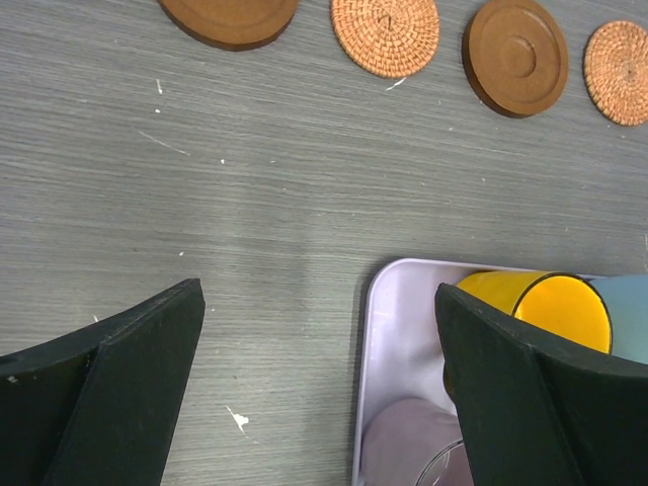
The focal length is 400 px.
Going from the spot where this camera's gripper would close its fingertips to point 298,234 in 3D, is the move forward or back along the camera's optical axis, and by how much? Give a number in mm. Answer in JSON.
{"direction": "forward", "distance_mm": 152}

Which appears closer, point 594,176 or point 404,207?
point 404,207

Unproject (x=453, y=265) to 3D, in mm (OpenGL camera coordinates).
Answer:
(105, -17, -323)

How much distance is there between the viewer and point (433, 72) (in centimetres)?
34.0

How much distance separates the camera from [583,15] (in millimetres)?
390

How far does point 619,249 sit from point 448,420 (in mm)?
274

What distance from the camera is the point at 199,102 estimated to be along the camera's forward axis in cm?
28.4

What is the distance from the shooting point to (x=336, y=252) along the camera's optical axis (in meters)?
0.310

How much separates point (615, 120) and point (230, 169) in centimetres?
38.0

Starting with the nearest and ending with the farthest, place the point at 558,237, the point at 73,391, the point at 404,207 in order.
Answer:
the point at 73,391 → the point at 404,207 → the point at 558,237

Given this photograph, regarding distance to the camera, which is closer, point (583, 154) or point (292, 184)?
point (292, 184)

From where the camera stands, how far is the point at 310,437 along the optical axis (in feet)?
0.981

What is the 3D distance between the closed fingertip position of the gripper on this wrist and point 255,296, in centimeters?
15.1

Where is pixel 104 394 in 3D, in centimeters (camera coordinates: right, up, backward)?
(-4.6, -3.1, -8.2)

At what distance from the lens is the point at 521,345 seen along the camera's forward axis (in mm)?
86

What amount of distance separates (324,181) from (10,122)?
0.692ft

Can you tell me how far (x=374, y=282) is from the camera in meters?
0.306

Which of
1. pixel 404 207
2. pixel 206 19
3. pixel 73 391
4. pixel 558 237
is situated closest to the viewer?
pixel 73 391

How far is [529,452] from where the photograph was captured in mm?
82

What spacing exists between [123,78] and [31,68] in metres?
0.054

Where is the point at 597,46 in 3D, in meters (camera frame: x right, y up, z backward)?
(0.271, 0.197, -0.388)

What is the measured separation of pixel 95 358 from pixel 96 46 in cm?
26.8

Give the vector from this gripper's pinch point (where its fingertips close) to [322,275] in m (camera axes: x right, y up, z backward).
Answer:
(0.001, -0.007, -0.156)

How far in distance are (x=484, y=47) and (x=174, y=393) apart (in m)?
0.365

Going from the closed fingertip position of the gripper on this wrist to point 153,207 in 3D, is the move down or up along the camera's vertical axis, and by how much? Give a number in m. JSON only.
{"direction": "up", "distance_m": 0.043}

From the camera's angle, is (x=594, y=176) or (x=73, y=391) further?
(x=594, y=176)

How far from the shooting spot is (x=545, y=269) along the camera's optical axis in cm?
36.6
